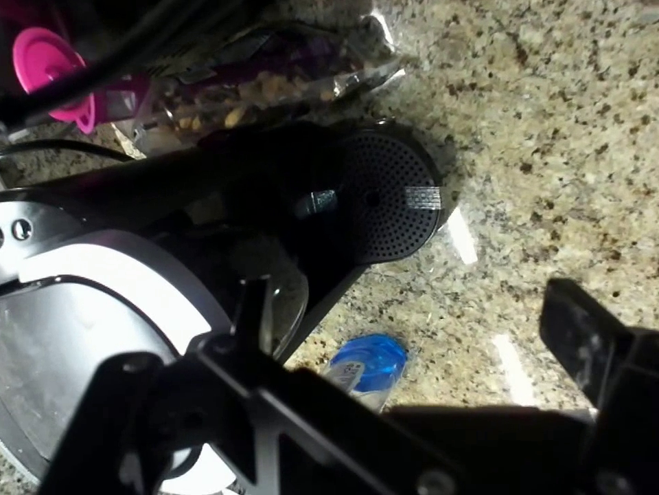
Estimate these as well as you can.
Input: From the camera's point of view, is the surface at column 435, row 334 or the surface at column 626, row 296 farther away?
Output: surface at column 435, row 334
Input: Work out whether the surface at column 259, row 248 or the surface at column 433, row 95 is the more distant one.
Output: surface at column 433, row 95
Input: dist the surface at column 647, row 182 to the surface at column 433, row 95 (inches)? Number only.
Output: 6.7
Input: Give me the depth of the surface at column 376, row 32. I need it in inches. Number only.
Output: 16.4
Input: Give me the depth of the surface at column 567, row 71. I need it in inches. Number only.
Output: 14.5
